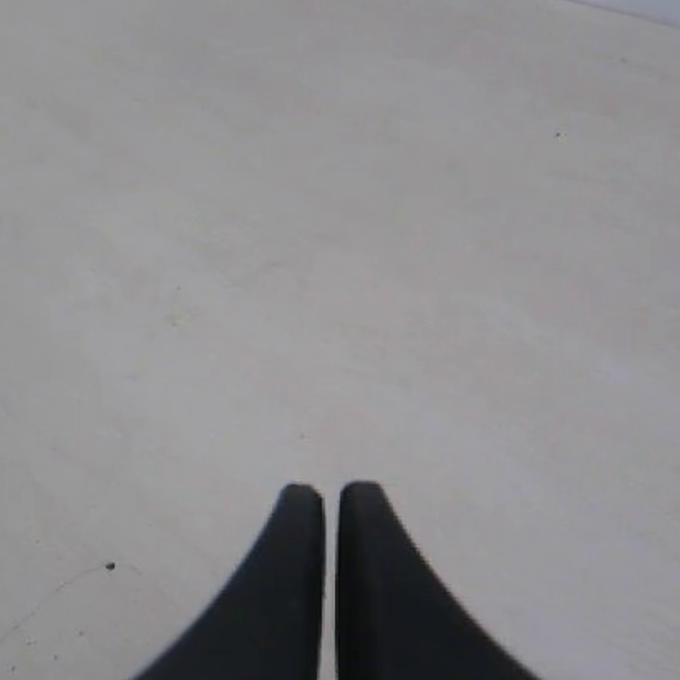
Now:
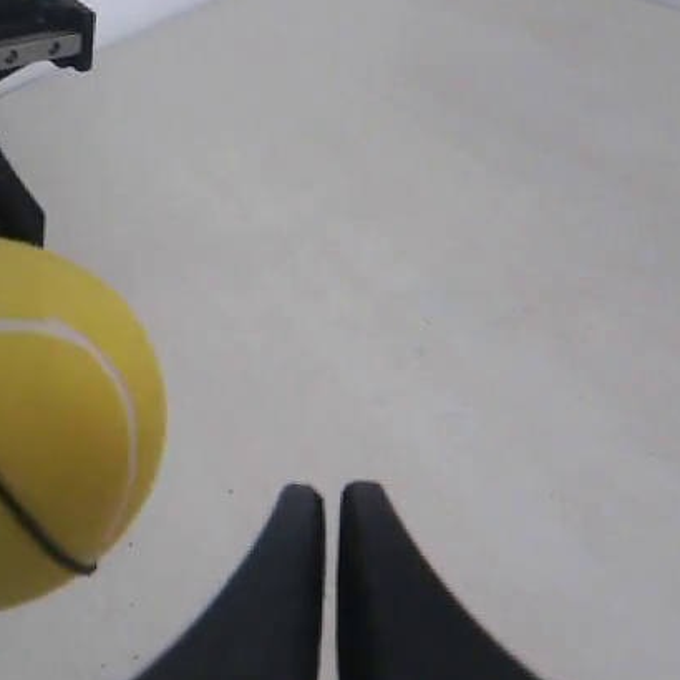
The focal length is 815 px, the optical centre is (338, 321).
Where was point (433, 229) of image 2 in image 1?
[171, 199]
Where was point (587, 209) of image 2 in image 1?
[318, 162]
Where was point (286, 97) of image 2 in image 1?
[4, 75]
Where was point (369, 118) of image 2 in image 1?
[96, 90]
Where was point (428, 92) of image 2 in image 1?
[156, 58]
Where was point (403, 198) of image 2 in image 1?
[138, 170]
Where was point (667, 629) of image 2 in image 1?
hidden
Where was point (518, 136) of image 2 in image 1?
[248, 96]
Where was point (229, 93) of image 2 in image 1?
out of view
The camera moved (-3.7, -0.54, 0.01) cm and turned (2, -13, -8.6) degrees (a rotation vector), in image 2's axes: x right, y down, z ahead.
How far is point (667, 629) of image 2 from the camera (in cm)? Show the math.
Match in image 1: hidden, so can't triangulate
Depth by eye ~ 31.4 cm
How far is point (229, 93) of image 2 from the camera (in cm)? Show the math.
Match in image 1: out of view, so can't triangulate
Depth by eye ~ 75.1 cm
